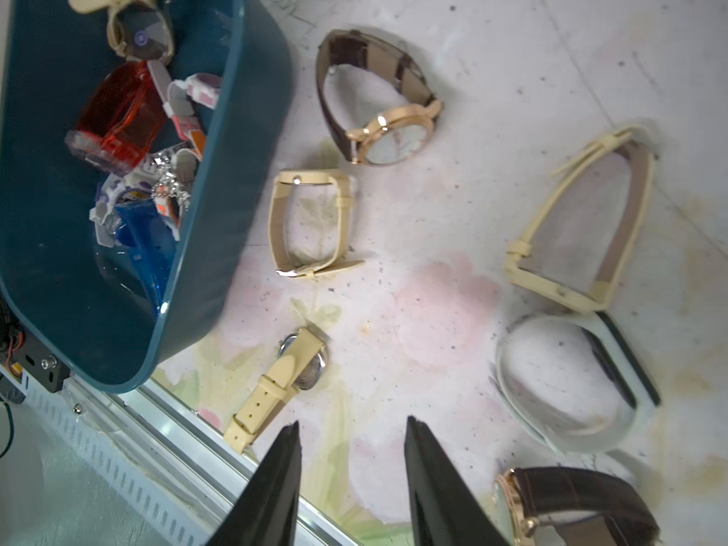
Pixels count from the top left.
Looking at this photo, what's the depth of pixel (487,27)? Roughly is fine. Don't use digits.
one hundred fifty-six millimetres
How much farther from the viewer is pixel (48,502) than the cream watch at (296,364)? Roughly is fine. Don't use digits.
one hundred thirty-nine millimetres
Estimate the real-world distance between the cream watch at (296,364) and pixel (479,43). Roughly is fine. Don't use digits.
one hundred ninety-four millimetres
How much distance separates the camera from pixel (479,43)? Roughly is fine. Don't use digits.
one hundred fifty-eight millimetres
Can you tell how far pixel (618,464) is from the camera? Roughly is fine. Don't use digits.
one hundred sixty-five millimetres
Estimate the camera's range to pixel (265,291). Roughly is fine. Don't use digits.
two hundred seventeen millimetres
